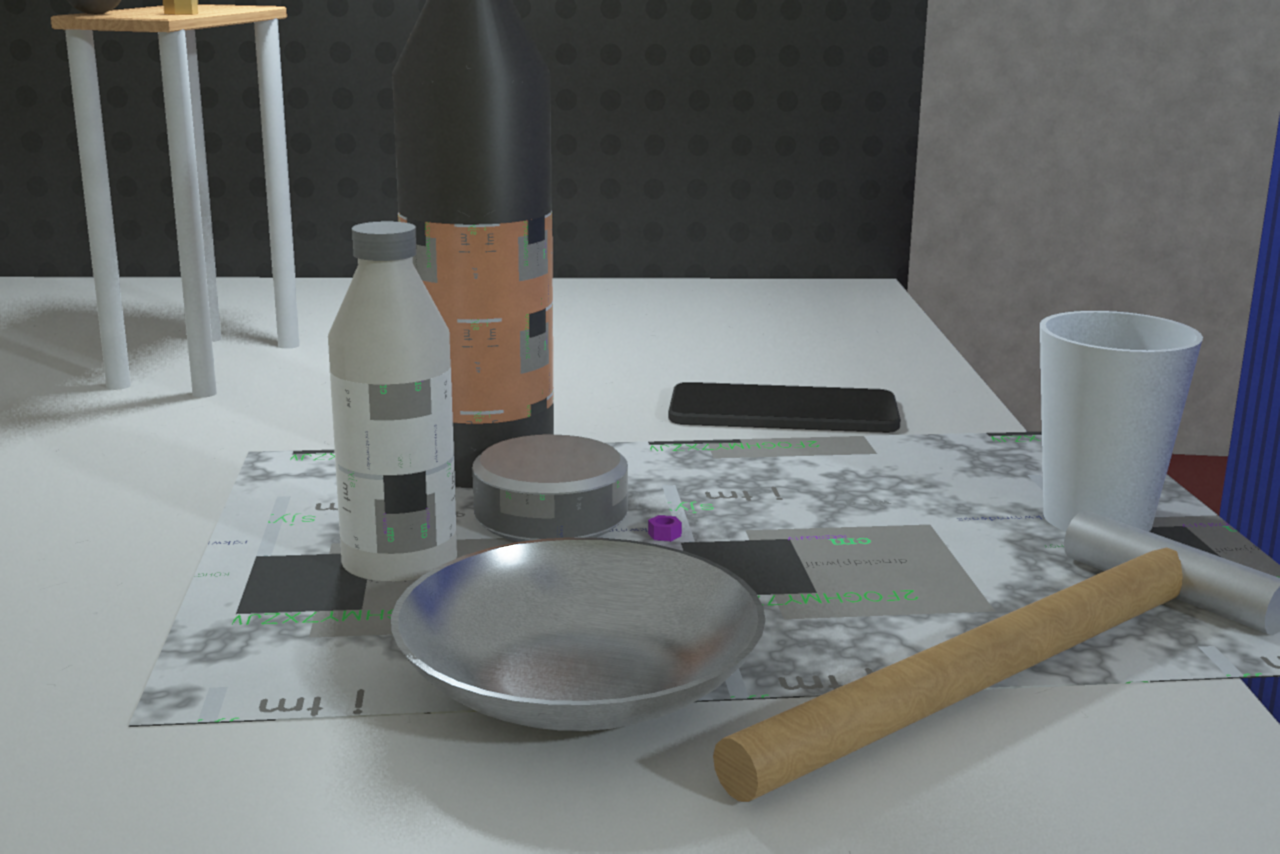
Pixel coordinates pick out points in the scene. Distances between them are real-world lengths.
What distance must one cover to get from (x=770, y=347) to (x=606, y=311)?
6.68 inches

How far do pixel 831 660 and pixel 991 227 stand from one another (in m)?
2.89

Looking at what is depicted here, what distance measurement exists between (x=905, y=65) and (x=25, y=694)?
95.5 cm

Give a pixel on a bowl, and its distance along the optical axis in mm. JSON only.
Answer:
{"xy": [578, 630], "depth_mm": 671}

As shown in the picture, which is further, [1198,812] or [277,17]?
[277,17]

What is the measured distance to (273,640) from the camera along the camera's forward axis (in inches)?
26.26

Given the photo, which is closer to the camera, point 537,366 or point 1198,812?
point 1198,812

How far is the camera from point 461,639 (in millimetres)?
646

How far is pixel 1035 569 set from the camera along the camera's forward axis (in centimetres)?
74.9

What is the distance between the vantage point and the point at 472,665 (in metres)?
0.63

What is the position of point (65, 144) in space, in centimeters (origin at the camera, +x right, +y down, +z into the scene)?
(-51.4, -25.3, 130.5)

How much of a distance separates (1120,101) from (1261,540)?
211.8 centimetres

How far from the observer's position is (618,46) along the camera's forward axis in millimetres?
1292

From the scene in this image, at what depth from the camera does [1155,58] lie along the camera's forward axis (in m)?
3.23

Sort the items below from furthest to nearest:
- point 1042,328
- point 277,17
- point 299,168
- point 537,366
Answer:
1. point 299,168
2. point 277,17
3. point 537,366
4. point 1042,328

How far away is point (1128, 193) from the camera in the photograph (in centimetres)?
333.4

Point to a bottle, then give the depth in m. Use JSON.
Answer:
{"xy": [392, 414], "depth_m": 0.700}

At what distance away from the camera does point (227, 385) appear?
40.77 inches

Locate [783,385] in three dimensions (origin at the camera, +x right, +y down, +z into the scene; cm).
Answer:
(10.1, -2.9, 102.1)
